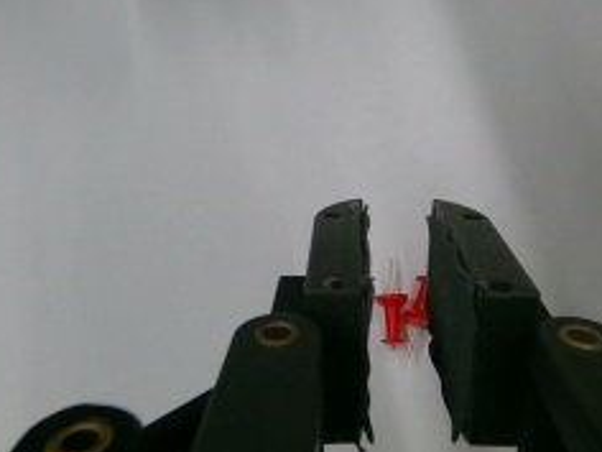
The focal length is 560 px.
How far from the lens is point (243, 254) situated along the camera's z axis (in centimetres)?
16.8

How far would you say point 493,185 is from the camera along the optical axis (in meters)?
0.16

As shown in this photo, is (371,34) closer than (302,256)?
No

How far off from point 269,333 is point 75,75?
16.5cm

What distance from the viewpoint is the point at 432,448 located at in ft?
0.46

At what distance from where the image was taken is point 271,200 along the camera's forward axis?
6.77 inches

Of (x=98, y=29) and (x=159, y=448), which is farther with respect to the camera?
(x=98, y=29)

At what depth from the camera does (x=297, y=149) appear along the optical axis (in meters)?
0.18

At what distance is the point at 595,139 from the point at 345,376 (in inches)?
4.89

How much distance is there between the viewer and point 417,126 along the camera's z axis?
0.17 metres

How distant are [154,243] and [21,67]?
9.1 centimetres

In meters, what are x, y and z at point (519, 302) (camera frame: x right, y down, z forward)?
(0.029, 0.010, 0.071)

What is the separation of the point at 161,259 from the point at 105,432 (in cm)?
11.6

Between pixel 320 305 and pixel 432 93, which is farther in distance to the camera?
pixel 432 93

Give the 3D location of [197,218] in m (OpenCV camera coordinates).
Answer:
(-0.032, -0.003, 0.175)

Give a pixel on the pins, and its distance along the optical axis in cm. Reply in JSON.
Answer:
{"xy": [394, 312], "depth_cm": 15.1}

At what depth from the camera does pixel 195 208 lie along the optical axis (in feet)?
0.58

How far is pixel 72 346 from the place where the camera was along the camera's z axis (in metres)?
0.17
